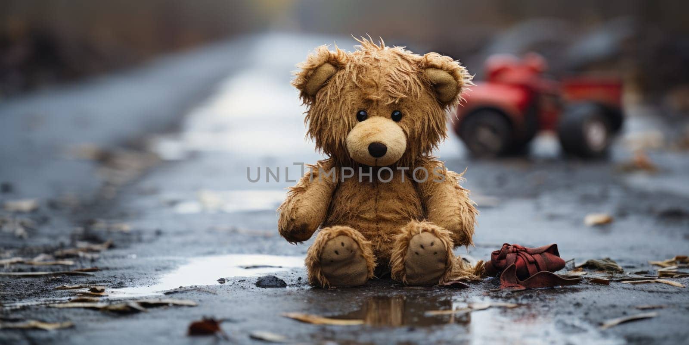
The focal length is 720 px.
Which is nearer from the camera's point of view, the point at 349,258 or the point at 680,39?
the point at 349,258

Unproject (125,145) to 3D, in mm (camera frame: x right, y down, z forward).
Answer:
(-3615, -436, 11891)

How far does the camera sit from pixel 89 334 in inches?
111

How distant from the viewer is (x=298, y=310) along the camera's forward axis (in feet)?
10.4

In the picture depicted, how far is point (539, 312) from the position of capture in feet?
10.3

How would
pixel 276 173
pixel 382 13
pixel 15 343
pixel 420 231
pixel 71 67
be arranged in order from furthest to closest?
pixel 382 13
pixel 71 67
pixel 276 173
pixel 420 231
pixel 15 343

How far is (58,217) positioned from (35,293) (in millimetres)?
3036

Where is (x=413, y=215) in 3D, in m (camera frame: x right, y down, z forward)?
(0.37, 0.23, 3.88)

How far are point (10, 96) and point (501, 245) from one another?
13.9 m

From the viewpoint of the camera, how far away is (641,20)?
22984 millimetres

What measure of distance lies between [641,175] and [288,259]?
19.9 ft

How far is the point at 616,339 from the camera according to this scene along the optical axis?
279 centimetres

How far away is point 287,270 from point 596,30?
20003mm

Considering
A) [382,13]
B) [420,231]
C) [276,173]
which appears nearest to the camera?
[420,231]

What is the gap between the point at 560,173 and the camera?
9.23 metres

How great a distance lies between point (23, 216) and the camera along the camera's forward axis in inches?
251

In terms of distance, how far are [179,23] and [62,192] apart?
735 inches

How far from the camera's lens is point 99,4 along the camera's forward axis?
20.0 metres

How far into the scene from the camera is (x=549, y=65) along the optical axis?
19938 millimetres

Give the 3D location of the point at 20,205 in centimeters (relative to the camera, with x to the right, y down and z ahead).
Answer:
(-304, 30, 676)

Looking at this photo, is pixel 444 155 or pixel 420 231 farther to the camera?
pixel 444 155

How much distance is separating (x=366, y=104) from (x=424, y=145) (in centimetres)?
40

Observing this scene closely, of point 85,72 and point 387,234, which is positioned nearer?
point 387,234
